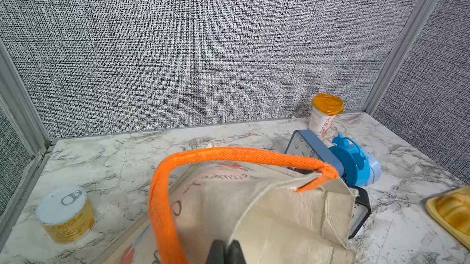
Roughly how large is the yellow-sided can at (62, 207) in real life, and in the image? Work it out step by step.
Physical size ~ 9.1 cm
Opposite edges: (52, 192), (82, 235)
Size in pixels = sqrt((82 - 52)**2 + (235 - 192)**2) = 52 px
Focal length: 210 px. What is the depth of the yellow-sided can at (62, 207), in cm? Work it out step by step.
Distance = focal length * physical size / size in pixels = 210 * 9.1 / 52 = 36.8 cm
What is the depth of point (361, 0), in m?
0.628
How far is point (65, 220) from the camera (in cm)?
33.6
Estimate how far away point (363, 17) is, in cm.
66.2
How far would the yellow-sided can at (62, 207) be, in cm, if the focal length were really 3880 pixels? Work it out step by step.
Distance = focal length * physical size / size in pixels = 3880 * 9.1 / 52 = 679.0 cm
